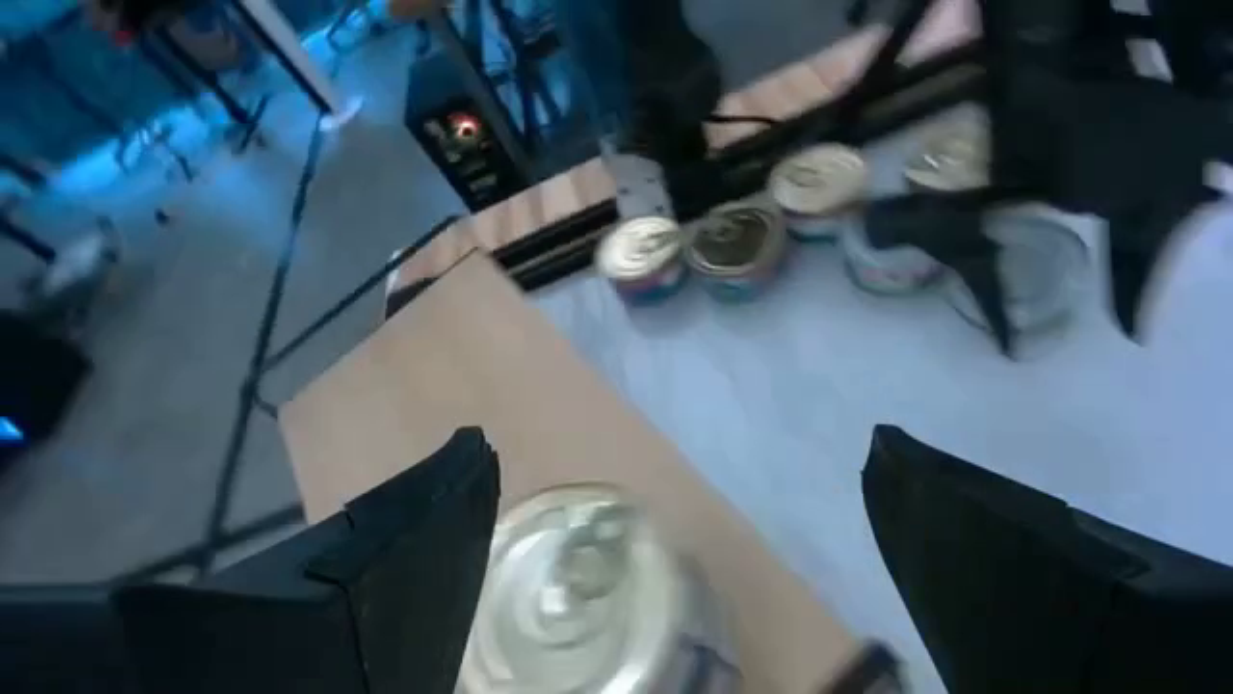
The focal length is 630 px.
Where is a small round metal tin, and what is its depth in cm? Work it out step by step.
Pixel: (819, 180)
Edge pixels: (769, 192), (862, 192)
Span in pixels = 862 − 769 = 93 px
Actual span ≈ 7.6 cm
Depth = focal length × actual span ÷ span in pixels = 630 × 7.6 ÷ 93 = 51.5 cm
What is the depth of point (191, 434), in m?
2.249
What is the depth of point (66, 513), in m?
2.288
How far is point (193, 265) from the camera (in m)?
3.095
